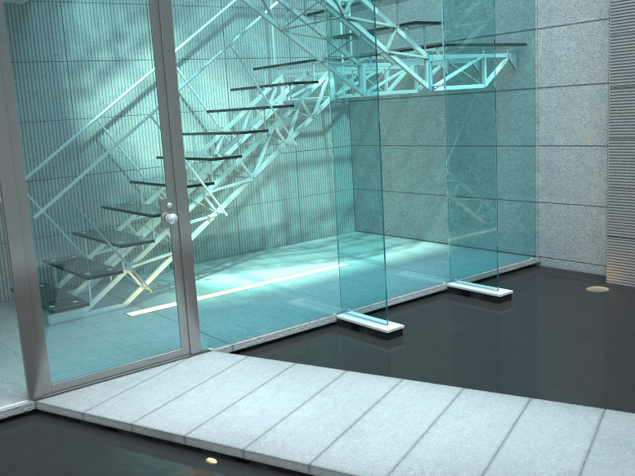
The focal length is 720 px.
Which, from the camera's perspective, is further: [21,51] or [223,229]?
[223,229]

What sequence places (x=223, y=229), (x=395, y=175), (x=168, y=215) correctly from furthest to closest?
(x=395, y=175) → (x=223, y=229) → (x=168, y=215)

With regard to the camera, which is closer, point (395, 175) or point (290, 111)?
point (290, 111)

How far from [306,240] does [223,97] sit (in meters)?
0.92

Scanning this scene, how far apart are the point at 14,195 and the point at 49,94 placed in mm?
459

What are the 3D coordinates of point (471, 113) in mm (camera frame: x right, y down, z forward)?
(936, -760, 4449)

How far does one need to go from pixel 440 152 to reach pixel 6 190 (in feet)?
8.78

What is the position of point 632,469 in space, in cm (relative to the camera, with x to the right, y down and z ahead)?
(99, 73, 234)

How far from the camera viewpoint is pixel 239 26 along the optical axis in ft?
11.8

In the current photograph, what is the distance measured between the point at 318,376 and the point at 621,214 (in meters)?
2.48

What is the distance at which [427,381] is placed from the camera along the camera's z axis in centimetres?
329

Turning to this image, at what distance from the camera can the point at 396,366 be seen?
11.5 ft

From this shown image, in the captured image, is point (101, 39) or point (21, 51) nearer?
point (21, 51)

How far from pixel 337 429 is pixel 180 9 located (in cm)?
205

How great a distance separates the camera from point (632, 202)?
15.0ft

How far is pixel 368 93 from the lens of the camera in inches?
148

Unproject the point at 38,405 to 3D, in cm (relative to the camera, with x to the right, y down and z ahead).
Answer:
(-122, 73, 311)

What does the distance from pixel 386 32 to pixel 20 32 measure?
82.7 inches

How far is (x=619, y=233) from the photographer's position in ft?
15.4

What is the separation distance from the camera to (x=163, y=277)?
3477mm

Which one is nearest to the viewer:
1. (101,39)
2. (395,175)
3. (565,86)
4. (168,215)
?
(101,39)

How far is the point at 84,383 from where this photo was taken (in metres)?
3.28

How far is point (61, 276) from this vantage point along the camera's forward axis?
10.4 feet
